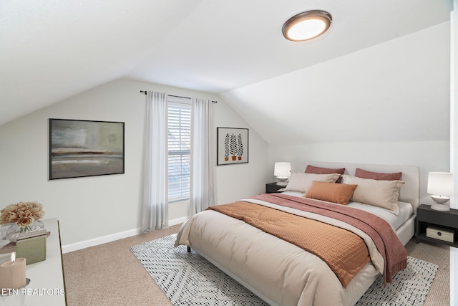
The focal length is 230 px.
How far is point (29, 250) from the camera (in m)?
1.334
